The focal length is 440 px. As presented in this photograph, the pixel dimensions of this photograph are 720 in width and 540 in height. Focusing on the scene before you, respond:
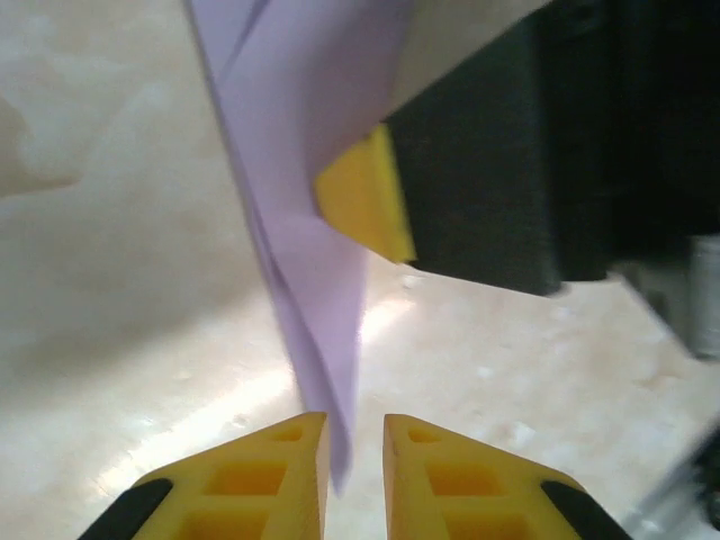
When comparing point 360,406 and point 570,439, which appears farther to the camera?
point 570,439

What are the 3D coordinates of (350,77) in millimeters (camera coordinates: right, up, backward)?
(-1, 60, -134)

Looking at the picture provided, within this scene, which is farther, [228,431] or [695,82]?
[228,431]

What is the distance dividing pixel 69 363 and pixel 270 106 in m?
0.088

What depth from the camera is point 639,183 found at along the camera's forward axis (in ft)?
0.302

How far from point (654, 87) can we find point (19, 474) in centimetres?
17.2

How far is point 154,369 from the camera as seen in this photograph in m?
0.124

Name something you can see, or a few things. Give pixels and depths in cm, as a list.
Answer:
- paper [305, 225]: 13.6 cm

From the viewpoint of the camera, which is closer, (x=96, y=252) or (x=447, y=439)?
(x=447, y=439)

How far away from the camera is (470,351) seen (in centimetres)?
17.5

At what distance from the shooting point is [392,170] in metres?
0.100

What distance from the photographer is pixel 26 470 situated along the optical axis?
11.4 centimetres

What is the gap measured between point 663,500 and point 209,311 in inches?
11.62

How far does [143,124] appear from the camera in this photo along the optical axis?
11.2cm

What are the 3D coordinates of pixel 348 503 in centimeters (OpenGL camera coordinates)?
(-0.2, -8.4, -16.1)

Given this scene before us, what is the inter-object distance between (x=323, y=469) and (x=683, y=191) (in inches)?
3.20

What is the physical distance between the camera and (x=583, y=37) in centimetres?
8.6

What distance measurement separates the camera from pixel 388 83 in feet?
0.460
